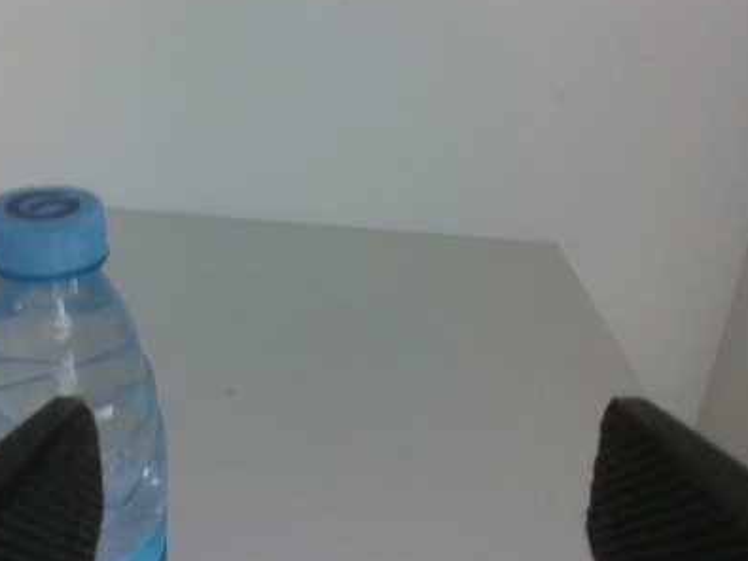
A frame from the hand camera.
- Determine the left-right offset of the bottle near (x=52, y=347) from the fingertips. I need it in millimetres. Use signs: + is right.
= -75
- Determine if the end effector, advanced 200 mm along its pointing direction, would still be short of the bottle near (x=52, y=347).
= No
